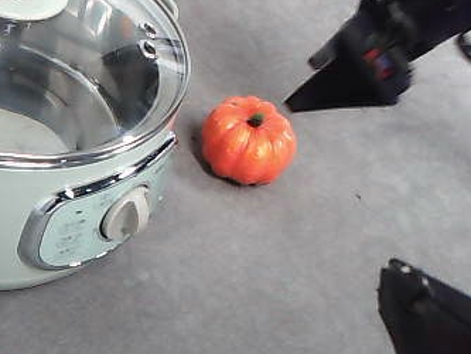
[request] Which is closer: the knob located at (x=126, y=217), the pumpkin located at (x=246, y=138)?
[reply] the knob
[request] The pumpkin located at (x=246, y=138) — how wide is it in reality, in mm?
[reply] 81mm
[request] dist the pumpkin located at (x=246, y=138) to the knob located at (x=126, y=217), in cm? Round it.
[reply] 18cm
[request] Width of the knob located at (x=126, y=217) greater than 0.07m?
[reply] no
